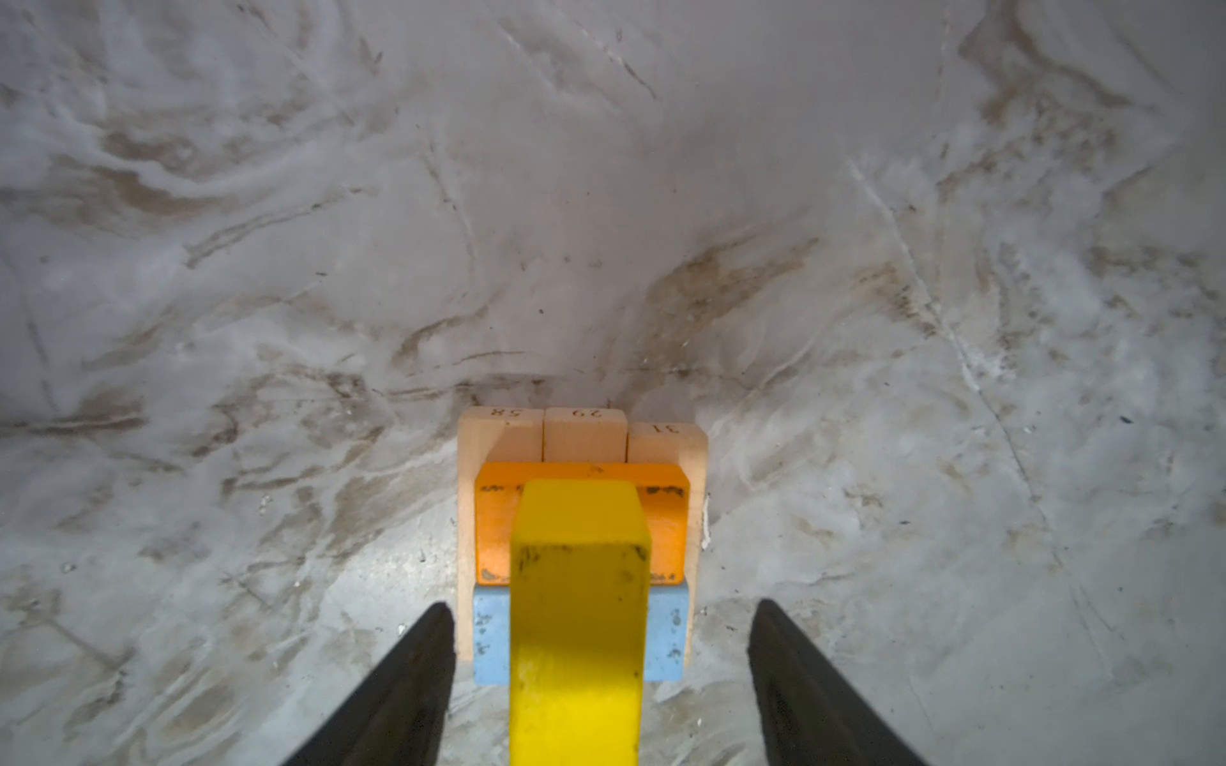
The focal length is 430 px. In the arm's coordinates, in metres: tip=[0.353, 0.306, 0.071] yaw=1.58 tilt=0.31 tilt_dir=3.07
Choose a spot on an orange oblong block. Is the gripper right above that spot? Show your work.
Orange oblong block: at (661, 482)
Spot straight below the gripper: (598, 628)
Offset right in the picture ≈ 0.018 m
Offset up in the picture ≈ 0.021 m
Picture right, in the arm's axes = (cos(yaw), sin(yaw)) = (cos(1.58), sin(1.58)) = (-0.009, 1.000)
Picture up, in the arm's axes = (-sin(yaw), cos(yaw)) = (-1.000, -0.009)
Move = offset right · picture right + offset up · picture up = 0.018 · (-0.009, 1.000) + 0.021 · (-1.000, -0.009) = (-0.021, 0.018) m
New position = tip + move = (0.353, 0.306) + (-0.021, 0.018) = (0.332, 0.324) m
Length of the move = √((-0.021)² + 0.018²) = 0.028 m
Lined up (within 0.02 m)? 0.028 ≥ 0.02, so no
